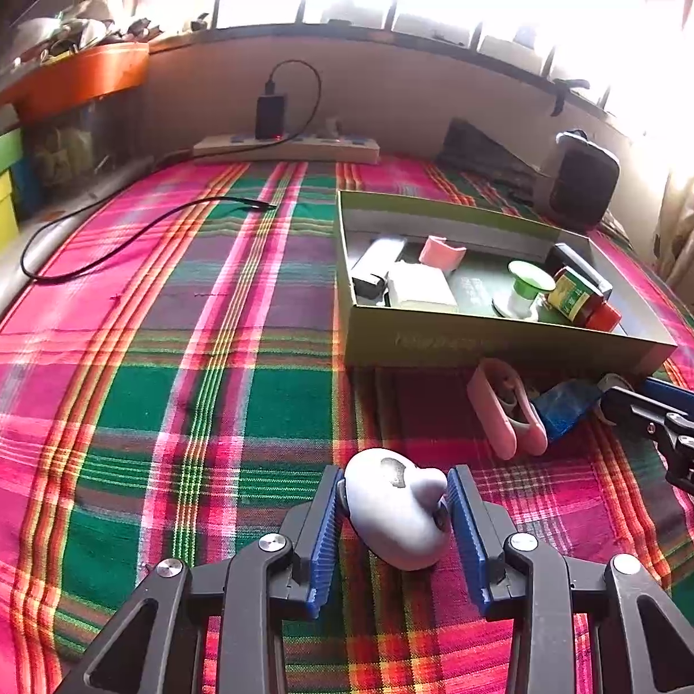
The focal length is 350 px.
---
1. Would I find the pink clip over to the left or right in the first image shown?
right
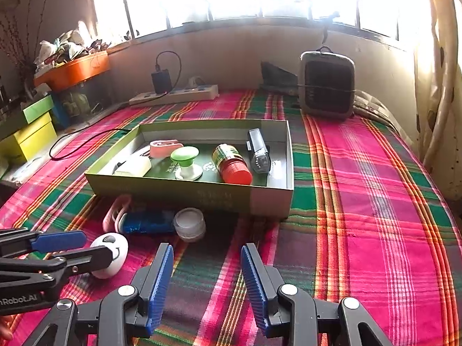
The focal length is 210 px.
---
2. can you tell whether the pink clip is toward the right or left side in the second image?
left
